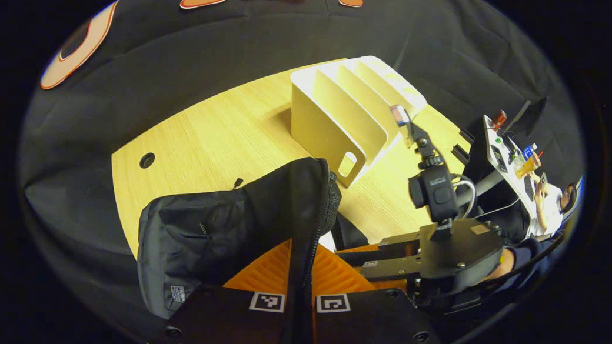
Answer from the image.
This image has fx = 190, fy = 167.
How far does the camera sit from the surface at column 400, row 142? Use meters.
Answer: It's about 0.513m away.
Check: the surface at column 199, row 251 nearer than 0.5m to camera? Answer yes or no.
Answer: yes
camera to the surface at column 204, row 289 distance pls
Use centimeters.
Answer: The camera is 6.1cm from the surface at column 204, row 289.
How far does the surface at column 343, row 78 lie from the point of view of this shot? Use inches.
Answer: It's roughly 16.6in from the lens.
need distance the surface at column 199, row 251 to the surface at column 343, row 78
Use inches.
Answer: Roughly 21.0in.
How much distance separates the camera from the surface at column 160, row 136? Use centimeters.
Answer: 44.6cm.
